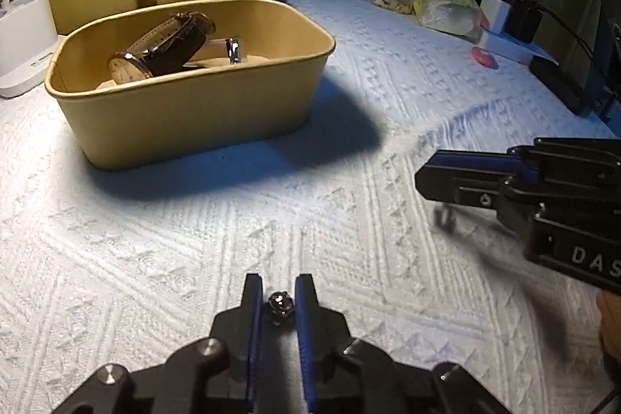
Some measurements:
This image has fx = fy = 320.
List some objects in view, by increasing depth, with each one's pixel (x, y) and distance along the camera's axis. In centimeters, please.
1. brown leather wristwatch: [164, 50]; 17.3 cm
2. pink plastic object: [483, 57]; 32.1 cm

